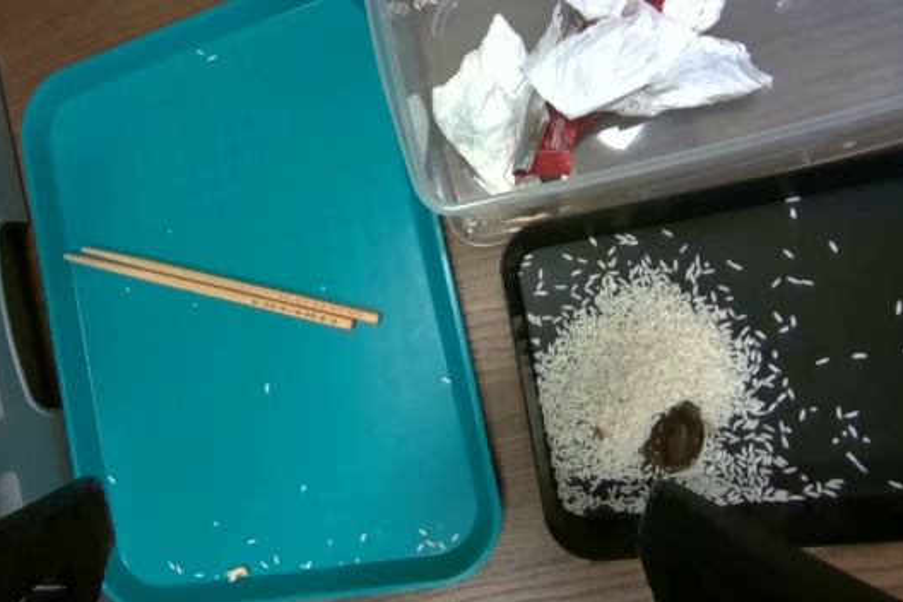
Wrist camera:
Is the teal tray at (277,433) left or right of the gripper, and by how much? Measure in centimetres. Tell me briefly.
Maybe 6.8 centimeters to the left.
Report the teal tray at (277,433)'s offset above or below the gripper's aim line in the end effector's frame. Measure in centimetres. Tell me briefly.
Move 17.0 centimeters down.
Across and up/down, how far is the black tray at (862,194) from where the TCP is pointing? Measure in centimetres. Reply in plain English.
26.6 centimeters to the right and 0.2 centimeters up, then it's aligned.
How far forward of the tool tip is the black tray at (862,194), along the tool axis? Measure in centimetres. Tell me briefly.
Approx. 22.9 centimeters.
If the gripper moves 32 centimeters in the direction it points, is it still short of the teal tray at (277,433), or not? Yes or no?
no
